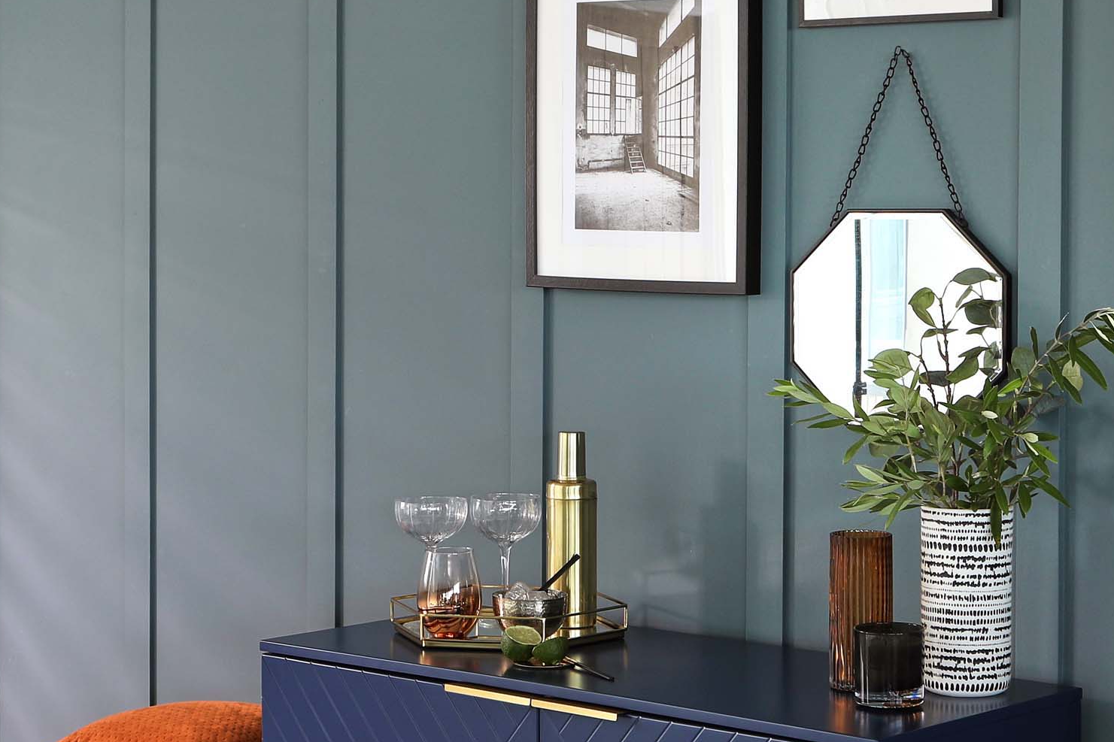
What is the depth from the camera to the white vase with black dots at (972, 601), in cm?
284.6
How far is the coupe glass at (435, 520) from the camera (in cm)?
335.5
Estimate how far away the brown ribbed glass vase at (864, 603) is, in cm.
290.2
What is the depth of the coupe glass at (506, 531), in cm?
335.2
